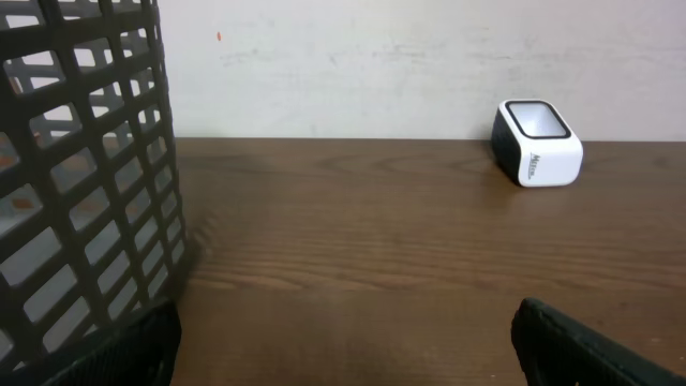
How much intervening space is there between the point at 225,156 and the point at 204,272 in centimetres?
27.0

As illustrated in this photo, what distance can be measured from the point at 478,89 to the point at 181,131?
0.51m

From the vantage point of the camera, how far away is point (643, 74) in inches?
21.95

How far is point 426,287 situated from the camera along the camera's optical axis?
32.5 centimetres

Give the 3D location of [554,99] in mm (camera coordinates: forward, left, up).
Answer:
(578, -350, 158)

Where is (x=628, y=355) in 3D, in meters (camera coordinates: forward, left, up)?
(0.063, -0.052, -0.030)

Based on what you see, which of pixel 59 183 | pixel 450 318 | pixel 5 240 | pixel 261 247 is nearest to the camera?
pixel 5 240

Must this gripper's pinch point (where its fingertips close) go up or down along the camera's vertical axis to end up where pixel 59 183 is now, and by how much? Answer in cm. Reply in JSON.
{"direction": "up", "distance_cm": 3.8}

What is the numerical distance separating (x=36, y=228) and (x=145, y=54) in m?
0.12

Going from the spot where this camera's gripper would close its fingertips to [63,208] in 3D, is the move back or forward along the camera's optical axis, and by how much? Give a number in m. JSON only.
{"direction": "forward", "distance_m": 0.070}

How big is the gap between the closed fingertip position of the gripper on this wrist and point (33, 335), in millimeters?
158

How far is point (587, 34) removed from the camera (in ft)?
1.73

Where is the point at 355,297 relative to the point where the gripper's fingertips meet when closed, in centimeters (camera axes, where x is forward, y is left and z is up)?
(22.0, -1.0, -6.0)

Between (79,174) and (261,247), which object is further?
(261,247)

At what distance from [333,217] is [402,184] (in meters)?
0.12

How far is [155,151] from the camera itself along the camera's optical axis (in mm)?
241

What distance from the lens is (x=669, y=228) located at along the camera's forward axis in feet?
1.31

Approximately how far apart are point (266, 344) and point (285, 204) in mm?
202

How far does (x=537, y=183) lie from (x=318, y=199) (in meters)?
0.30

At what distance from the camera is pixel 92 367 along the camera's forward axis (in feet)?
0.21

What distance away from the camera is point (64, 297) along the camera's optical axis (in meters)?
0.17

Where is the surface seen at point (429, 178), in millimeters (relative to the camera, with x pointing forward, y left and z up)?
(501, -120, 22)

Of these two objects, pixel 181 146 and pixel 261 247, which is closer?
pixel 261 247

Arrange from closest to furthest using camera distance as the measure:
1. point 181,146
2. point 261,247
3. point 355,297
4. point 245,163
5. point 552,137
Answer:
point 355,297 < point 261,247 < point 552,137 < point 245,163 < point 181,146

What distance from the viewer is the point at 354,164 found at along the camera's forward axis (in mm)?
538

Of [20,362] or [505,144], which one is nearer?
[20,362]

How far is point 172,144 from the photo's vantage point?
0.864 feet
